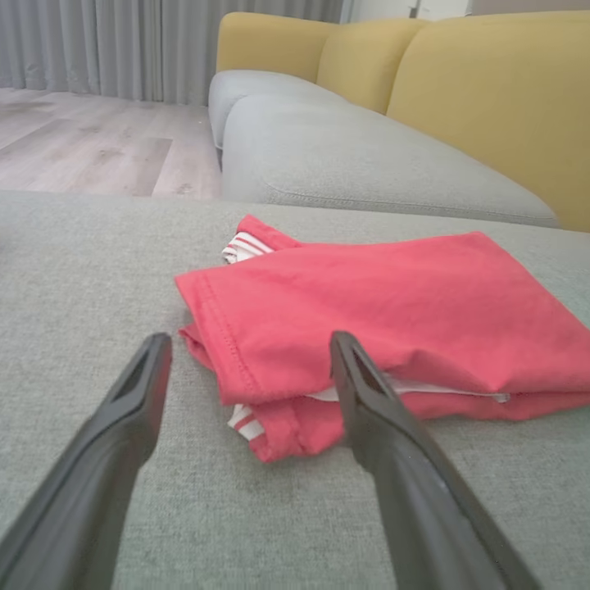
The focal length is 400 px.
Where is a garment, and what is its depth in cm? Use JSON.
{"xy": [396, 319], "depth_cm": 20.4}
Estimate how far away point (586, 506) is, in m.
0.164
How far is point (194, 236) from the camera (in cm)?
32.0
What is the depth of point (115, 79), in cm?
315.5
